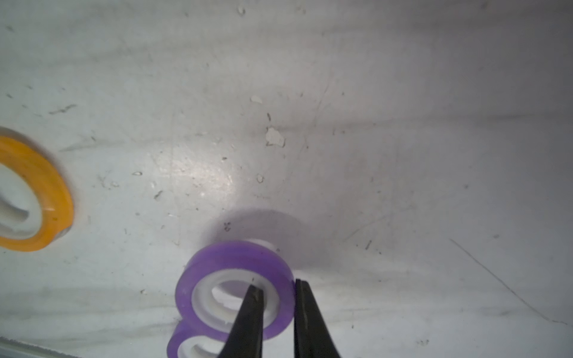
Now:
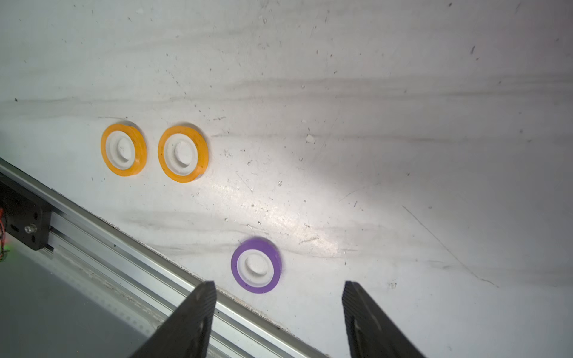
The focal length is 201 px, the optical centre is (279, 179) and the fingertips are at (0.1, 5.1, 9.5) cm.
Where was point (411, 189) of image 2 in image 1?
[467, 211]
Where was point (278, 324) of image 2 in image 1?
out of view
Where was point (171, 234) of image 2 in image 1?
[56, 322]
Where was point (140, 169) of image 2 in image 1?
out of view
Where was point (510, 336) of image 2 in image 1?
out of view
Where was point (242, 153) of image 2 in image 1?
[138, 179]
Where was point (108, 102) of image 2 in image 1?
out of view
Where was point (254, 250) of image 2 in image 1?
[204, 336]
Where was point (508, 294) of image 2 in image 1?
out of view
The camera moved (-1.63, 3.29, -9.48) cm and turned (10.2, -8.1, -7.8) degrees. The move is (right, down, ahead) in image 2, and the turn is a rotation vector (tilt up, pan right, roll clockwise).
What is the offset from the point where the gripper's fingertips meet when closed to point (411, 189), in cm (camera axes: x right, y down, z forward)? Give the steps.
Same point in image 1: (467, 211)
Lens distortion: small
Without the rotation = (467, 211) rotated by (-10.2, 8.1, 7.8) degrees = (534, 292)
Shift in x = 534 - 411 = 123 px
Pixels from centre = 534 - 279 = 255 px
Depth = (focal length * move right - pixels from centre * move ahead) / shift = (201 * (-1.63) - 255 * (-9.48)) / 123 = (-327.63 - (-2417.4)) / 123 = 2089.77 / 123 = 17.0 cm
Right of the camera = (x - centre x) * depth / focal length = (411 - 279) * 17.0 / 201 = 11.2 cm
Down from the camera = (y - centre y) * depth / focal length = (189 - 179) * 17.0 / 201 = 0.8 cm
Offset = (right, down, depth) - fingertips = (11.2, 0.8, 17.0) - (0.1, 5.1, 9.5) = (11.1, -4.3, 7.5) cm
Between the fingers? no
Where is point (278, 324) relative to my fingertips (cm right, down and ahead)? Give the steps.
Same point in image 1: out of view, so can't triangulate
Depth by eye ≈ 21.8 cm
Right of the camera ≈ -0.1 cm
Down from the camera ≈ 14.7 cm
Offset = (right, down, depth) - fingertips = (-0.1, 14.7, 21.8) - (0.1, 5.1, 9.5) = (-0.2, 9.6, 12.3) cm
Between the fingers? no
